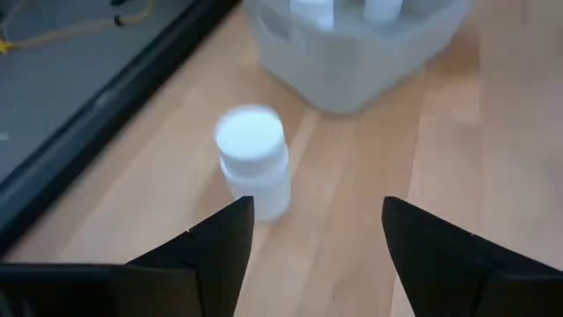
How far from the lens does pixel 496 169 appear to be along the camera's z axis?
0.205 meters

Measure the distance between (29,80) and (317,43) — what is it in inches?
85.43

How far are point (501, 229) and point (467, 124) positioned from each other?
9.1cm

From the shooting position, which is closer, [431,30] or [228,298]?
[228,298]

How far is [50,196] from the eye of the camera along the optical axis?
0.670ft

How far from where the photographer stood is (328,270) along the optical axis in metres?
0.170

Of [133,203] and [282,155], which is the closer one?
[282,155]

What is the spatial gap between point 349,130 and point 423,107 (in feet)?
0.231

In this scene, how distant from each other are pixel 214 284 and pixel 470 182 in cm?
19.8

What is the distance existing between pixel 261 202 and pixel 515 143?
0.201 meters

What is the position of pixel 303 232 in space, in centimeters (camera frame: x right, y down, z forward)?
(1.2, 4.6, 18.5)

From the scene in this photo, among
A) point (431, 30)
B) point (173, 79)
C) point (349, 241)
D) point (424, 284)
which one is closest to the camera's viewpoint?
point (424, 284)

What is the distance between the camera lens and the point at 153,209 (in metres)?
0.200

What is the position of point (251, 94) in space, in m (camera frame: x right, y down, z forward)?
(-0.031, -0.063, 0.266)

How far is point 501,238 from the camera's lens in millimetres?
175

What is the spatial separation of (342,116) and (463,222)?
4.66 inches

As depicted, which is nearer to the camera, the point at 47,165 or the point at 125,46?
the point at 47,165

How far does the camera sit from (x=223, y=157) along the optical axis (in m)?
0.147

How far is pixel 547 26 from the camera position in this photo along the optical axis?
11.99 inches

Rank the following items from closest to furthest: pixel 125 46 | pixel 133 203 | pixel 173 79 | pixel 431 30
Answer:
1. pixel 133 203
2. pixel 431 30
3. pixel 173 79
4. pixel 125 46

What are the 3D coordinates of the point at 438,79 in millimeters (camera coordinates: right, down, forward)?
(144, -77, 265)

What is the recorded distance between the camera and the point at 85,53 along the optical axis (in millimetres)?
1817

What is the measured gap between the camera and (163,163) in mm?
223
